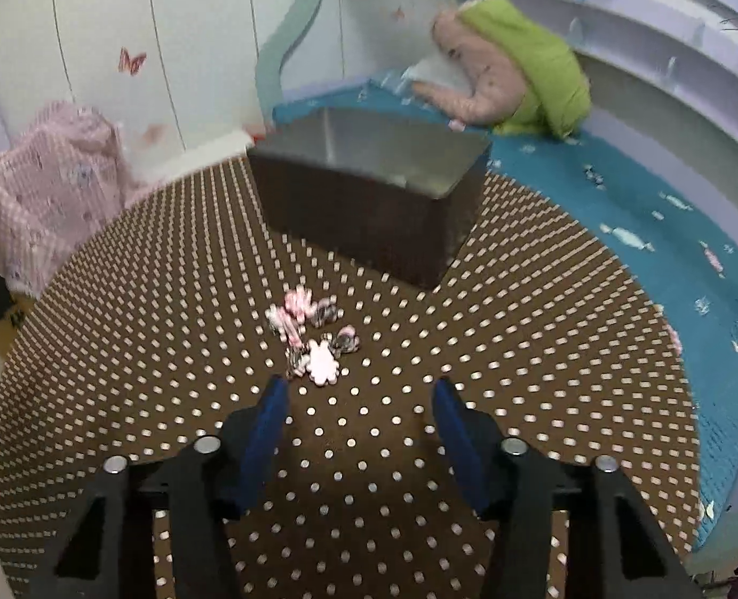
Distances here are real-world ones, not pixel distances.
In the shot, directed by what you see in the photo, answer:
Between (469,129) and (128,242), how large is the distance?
1.139 m

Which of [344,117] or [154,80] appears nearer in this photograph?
[344,117]

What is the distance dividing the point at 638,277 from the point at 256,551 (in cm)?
82.8

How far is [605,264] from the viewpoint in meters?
0.210

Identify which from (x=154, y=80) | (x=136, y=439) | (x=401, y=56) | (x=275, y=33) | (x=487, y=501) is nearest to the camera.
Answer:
(x=487, y=501)

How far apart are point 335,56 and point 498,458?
1.645m

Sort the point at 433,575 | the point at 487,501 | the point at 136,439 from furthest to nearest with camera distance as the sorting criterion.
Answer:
the point at 136,439 → the point at 433,575 → the point at 487,501

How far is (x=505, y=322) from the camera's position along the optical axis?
183mm

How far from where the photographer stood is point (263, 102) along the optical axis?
121.1 centimetres

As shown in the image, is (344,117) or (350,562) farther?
(344,117)

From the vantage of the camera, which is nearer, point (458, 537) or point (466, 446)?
point (466, 446)

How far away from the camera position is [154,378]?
165 mm

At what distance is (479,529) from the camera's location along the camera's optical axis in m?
0.112

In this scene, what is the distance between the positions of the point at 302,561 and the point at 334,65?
5.475 ft

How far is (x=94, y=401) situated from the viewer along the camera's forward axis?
151mm

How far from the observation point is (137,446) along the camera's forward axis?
0.136 metres

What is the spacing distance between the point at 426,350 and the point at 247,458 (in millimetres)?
119

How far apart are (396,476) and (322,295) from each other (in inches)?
4.51

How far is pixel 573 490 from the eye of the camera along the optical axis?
0.193 feet

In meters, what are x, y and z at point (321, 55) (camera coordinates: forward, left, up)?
(1.182, 0.206, 1.108)

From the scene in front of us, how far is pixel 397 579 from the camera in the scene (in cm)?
10.0

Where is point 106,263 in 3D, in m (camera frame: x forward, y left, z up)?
(0.237, 0.246, 0.034)

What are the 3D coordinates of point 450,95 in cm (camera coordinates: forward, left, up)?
(105.8, -31.7, 77.6)
